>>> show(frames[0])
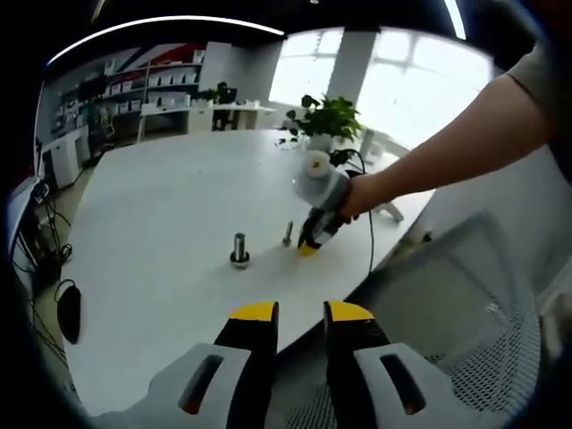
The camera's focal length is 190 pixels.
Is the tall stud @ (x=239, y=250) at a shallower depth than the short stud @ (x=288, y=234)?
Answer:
yep
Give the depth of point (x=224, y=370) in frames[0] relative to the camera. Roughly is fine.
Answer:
It's 5 cm away.
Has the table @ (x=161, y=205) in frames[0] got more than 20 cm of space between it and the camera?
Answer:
yep
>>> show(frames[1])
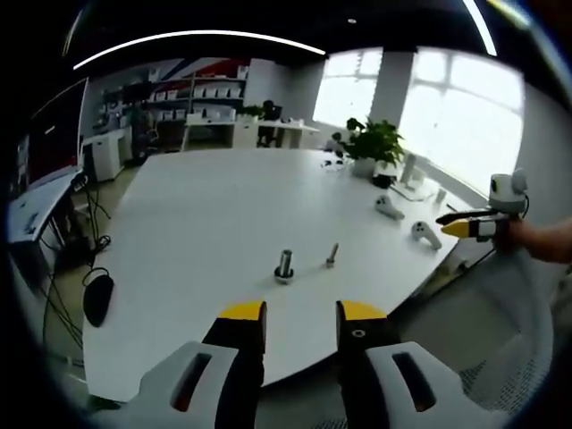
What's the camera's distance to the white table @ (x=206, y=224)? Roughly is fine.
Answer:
About 44 cm from the camera.
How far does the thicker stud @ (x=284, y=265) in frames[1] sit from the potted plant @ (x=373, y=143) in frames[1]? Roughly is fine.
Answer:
Roughly 89 cm in a straight line.
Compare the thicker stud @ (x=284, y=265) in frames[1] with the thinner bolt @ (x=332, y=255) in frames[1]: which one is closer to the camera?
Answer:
The thicker stud.
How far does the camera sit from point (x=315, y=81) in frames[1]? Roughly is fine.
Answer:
Its depth is about 384 cm.
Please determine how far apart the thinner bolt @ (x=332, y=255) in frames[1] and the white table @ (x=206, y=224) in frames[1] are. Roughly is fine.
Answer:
Around 32 cm.
